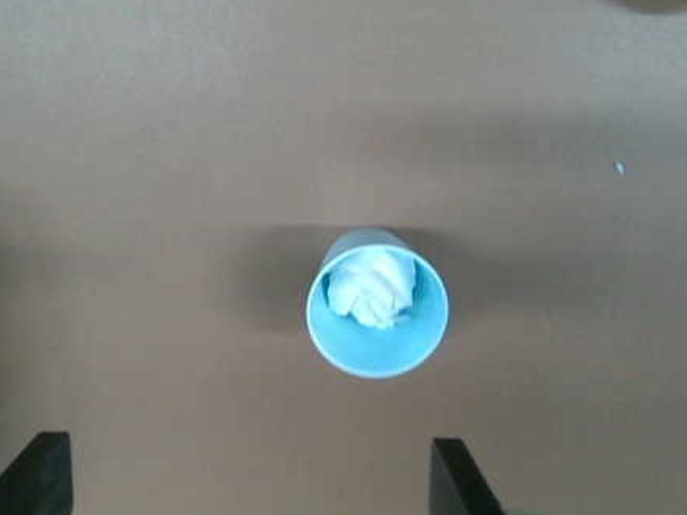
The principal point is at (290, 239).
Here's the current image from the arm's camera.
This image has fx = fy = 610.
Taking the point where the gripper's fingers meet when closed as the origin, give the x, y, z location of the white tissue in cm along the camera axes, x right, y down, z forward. (5.9, -3.4, 20.1)
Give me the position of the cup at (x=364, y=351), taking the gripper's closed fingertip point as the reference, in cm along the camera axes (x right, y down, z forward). (5.5, 0.4, 19.9)
